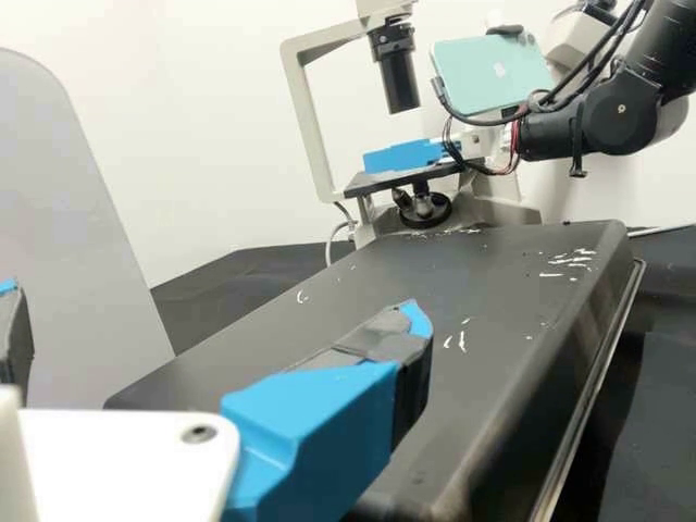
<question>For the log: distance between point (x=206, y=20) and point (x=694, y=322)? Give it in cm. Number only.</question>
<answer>100.8</answer>
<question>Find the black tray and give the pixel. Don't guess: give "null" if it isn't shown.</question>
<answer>(x=489, y=295)</answer>
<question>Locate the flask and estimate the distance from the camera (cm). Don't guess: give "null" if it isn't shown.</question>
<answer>null</answer>
